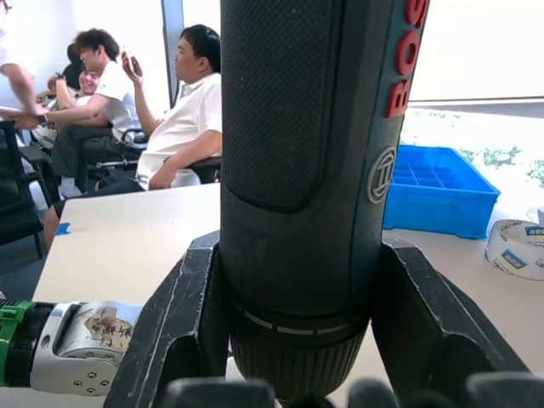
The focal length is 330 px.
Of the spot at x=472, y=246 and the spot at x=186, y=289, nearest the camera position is the spot at x=186, y=289.
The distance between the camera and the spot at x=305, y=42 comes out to 52 mm.
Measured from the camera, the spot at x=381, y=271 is 79 mm away.
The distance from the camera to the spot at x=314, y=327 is 71 mm.
